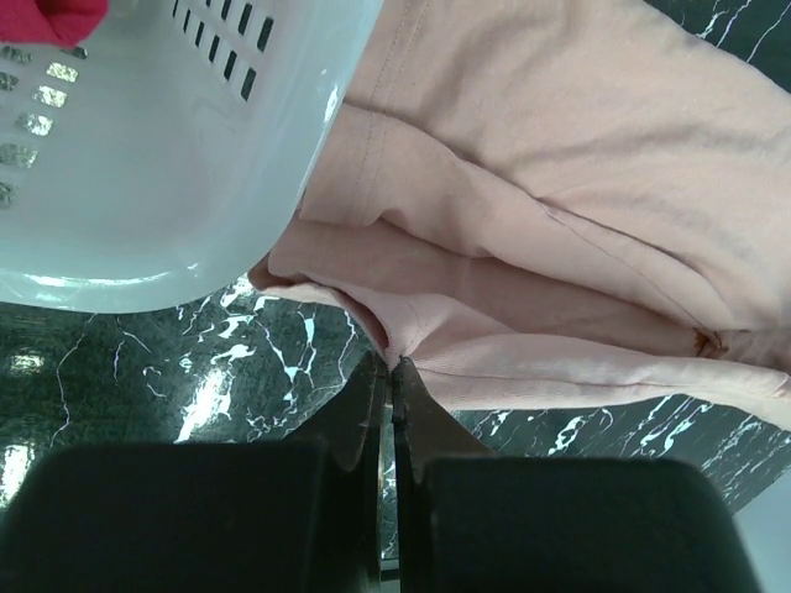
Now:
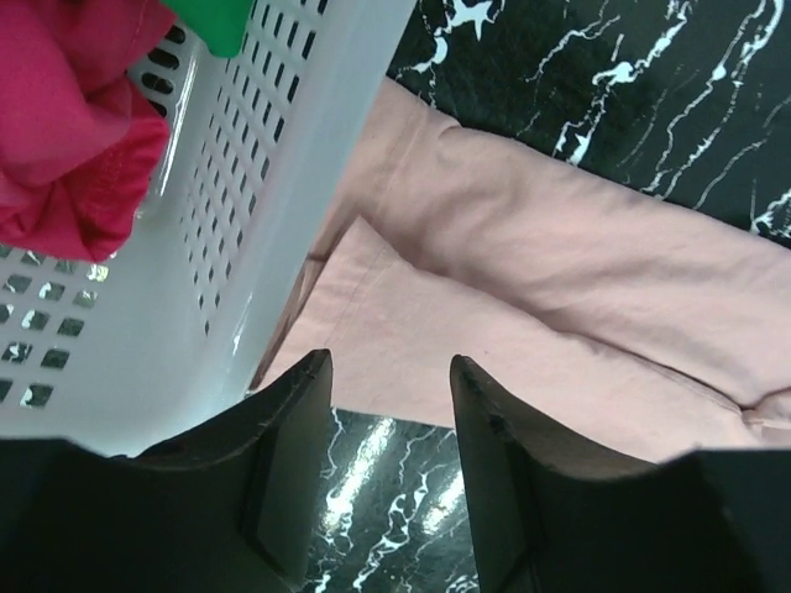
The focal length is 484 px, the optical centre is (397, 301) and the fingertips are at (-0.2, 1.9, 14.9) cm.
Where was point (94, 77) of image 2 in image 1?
out of view
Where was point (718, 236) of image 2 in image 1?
[766, 97]
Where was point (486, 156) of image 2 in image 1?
out of view
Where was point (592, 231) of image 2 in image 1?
[641, 83]
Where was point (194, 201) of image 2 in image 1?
out of view
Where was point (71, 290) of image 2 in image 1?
[28, 84]
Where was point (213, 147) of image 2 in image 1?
out of view
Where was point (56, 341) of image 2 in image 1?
[13, 136]
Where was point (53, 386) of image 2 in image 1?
[15, 186]
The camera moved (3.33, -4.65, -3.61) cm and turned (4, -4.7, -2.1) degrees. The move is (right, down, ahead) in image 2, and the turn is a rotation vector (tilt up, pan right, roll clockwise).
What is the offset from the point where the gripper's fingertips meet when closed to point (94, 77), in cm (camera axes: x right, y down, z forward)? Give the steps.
Same point in image 1: out of view, so can't triangulate
Estimated depth ≈ 13.2 cm
Right of the camera ≈ -8.4 cm
Down from the camera ≈ -6.2 cm
Offset = (right, down, depth) - fingertips = (-8.4, -6.2, 13.2) - (-0.2, 1.9, 14.9) = (-8.2, -8.1, -1.7) cm
Between the fingers? no
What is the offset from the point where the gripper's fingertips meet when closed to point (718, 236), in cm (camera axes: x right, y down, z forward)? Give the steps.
Same point in image 1: (766, 97)
Lens distortion: small
Corrected for the turn = (766, 97) rotated by (-4, 4.7, 2.1) degrees = (829, 138)
Shift in x = 829 - 718 = 111 px
Pixels from centre = 829 - 397 = 432 px
Depth = (focal length × move right - pixels from centre × move ahead) / shift = (484 × 3.33 - 432 × (-3.61)) / 111 = (1611.72 - (-1559.52)) / 111 = 3171.24 / 111 = 28.6 cm
Right of the camera ≈ 19.3 cm
Down from the camera ≈ -3.9 cm
Offset = (right, down, depth) - fingertips = (19.3, -3.9, 28.6) - (-0.2, 1.9, 14.9) = (19.5, -5.8, 13.7) cm
Between the fingers? no
